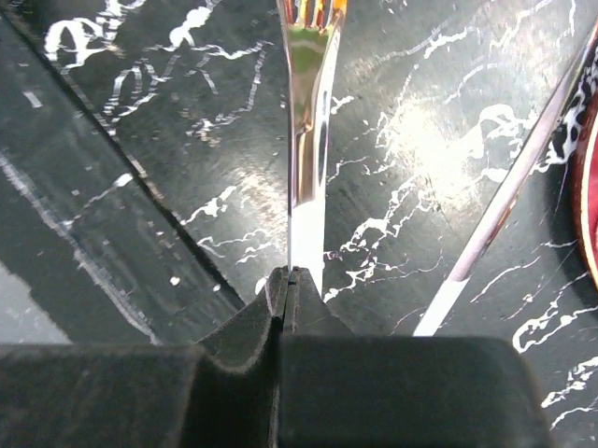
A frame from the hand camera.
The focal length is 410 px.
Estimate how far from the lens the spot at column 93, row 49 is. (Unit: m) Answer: 0.257 meters.
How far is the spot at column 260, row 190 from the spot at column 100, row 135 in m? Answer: 0.112 meters.
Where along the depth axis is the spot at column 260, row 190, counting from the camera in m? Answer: 0.269 meters.
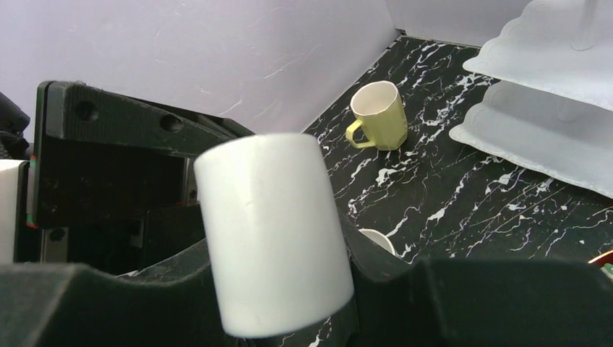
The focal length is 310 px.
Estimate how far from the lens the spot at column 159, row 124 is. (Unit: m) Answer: 0.140 meters.
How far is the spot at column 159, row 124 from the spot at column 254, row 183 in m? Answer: 0.082 meters.
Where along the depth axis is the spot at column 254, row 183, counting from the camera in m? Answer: 0.083 meters.
